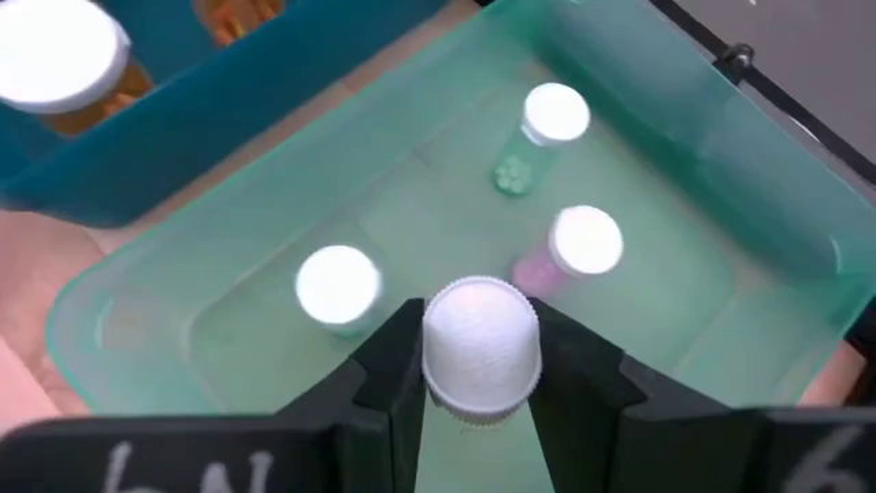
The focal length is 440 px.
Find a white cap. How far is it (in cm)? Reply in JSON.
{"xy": [482, 348], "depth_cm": 8.0}
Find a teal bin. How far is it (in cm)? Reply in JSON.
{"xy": [734, 293], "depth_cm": 22.1}
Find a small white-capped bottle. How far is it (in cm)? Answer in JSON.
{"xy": [555, 123], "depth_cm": 16.9}
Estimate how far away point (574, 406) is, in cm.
7.7
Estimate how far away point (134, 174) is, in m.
0.172
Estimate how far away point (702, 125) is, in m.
0.210
